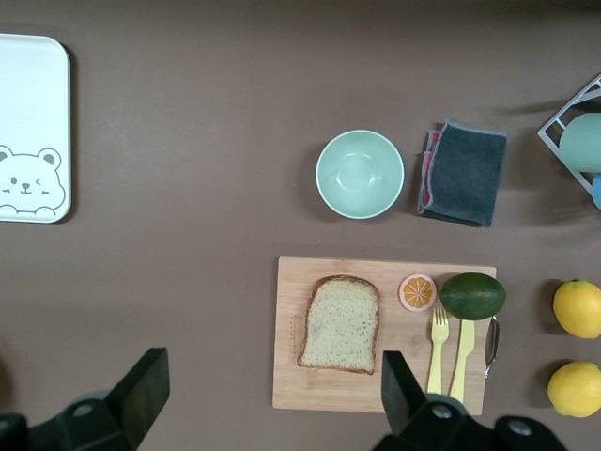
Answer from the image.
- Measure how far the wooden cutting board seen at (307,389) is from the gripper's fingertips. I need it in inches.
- 17.3 in
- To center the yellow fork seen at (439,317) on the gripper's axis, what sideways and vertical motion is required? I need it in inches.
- right by 8.6 in, then down by 4.7 in
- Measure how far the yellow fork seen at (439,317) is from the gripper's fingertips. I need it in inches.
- 17.4 in
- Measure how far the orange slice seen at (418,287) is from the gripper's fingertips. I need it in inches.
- 16.5 in
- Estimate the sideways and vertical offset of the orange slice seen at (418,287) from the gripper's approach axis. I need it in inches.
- right by 7.3 in, then down by 2.9 in
